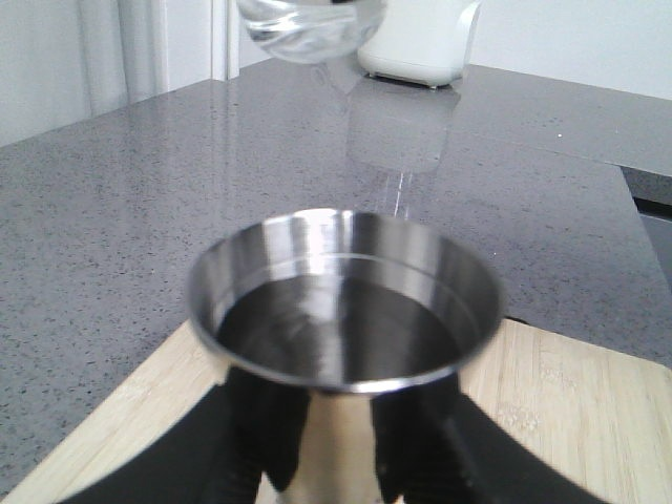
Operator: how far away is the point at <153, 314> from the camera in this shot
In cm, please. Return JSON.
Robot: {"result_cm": 32.9}
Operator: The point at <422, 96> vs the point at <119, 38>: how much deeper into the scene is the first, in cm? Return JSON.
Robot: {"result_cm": 31.1}
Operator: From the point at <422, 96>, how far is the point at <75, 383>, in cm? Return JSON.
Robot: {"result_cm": 80.3}
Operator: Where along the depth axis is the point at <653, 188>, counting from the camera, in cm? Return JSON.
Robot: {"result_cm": 73.5}
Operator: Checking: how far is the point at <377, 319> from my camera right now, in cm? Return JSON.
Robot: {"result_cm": 9.9}
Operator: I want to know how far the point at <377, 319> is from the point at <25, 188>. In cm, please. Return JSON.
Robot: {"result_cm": 45.0}
